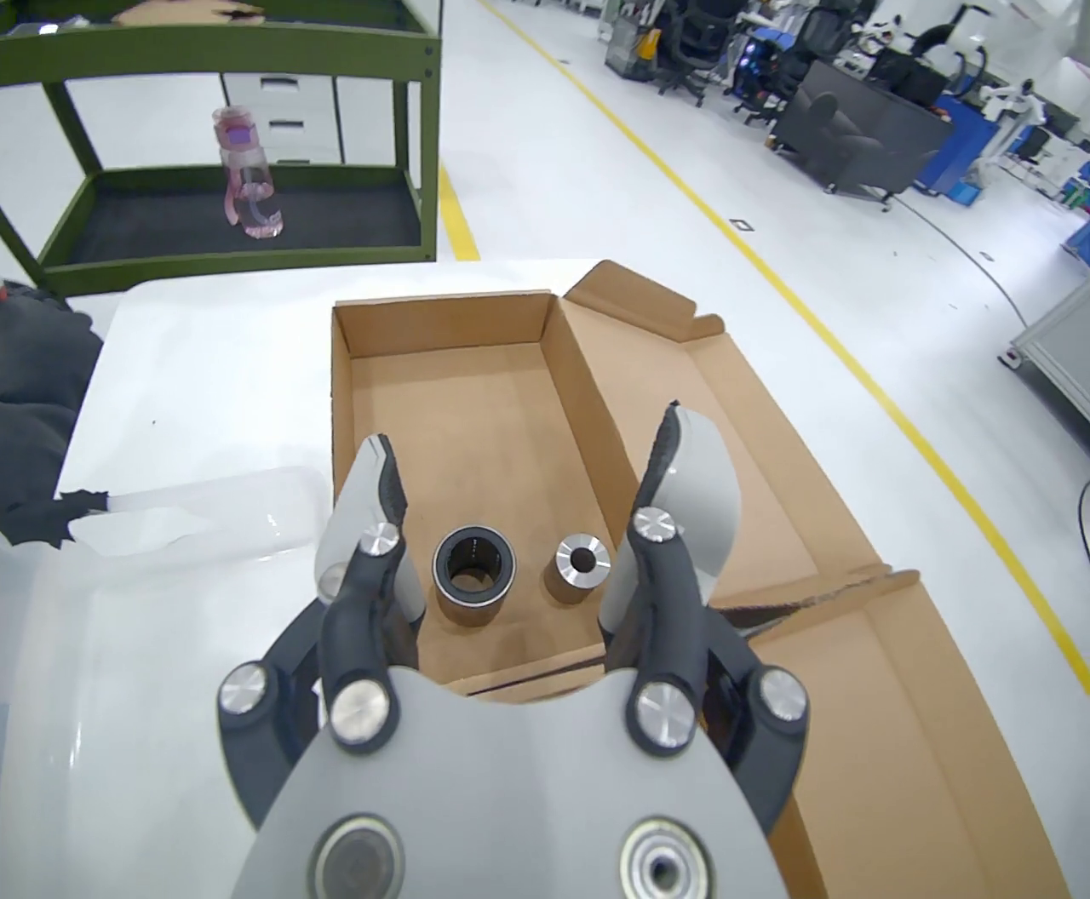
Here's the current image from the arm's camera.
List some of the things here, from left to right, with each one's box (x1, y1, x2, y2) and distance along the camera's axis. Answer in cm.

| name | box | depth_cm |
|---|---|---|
| green metal cart | [0, 0, 441, 295] | 72.2 |
| pink water bottle | [214, 106, 283, 239] | 74.6 |
| white drawer cabinet | [223, 73, 343, 163] | 142.9 |
| brown cardboard box | [332, 262, 1068, 899] | 40.5 |
| silver metal cylinder | [433, 525, 517, 627] | 29.7 |
| silver metal cylinder | [544, 533, 611, 604] | 29.3 |
| black office chair | [658, 0, 748, 107] | 291.6 |
| black office chair | [734, 5, 853, 125] | 248.6 |

